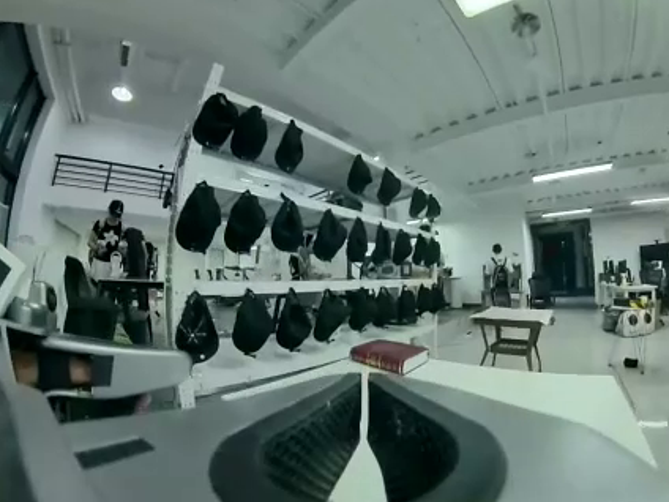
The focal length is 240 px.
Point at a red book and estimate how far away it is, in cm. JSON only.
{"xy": [390, 355], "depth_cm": 68.3}
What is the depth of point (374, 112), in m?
2.460
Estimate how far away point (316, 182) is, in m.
1.830
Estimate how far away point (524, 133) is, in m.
2.560
